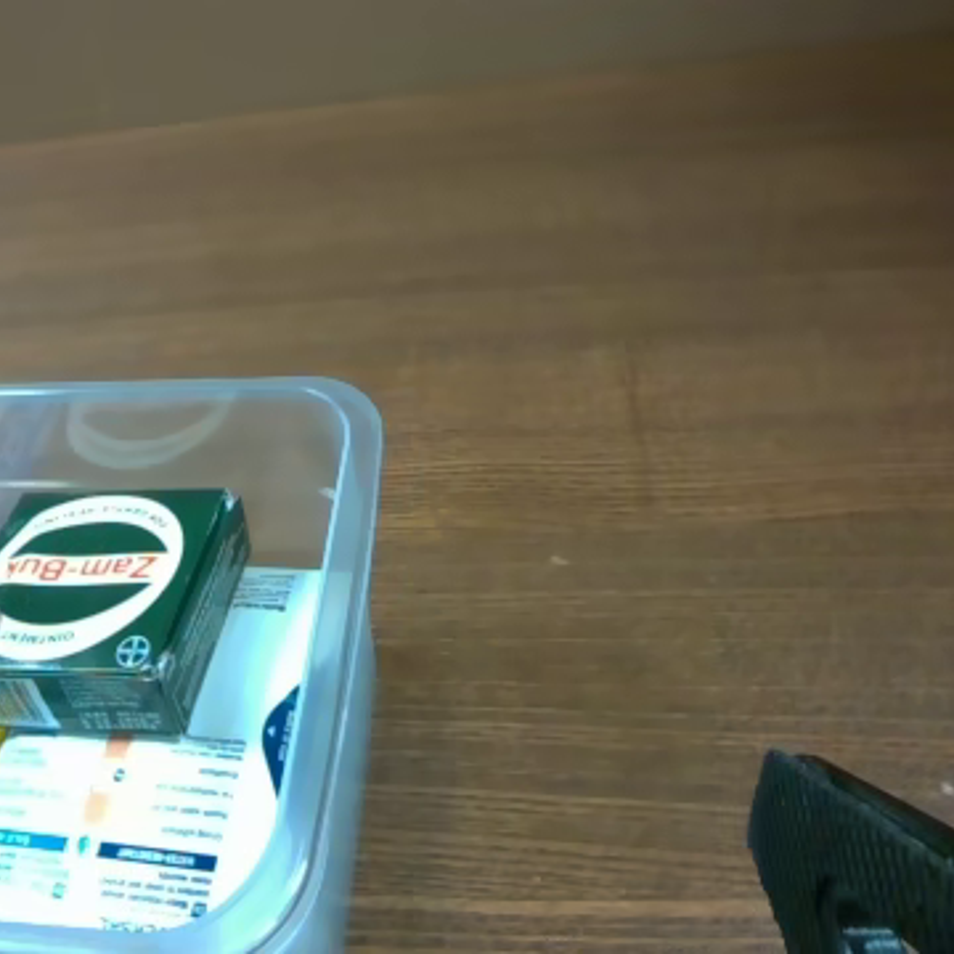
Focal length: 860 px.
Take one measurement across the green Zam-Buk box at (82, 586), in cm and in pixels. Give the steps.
Actual span ≈ 6.3 cm
Edge pixels: (82, 496), (82, 732)
Span in the image = 732 - 496 = 236 px
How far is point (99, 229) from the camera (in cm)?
49.7
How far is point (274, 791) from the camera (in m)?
0.20
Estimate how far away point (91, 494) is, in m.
0.24
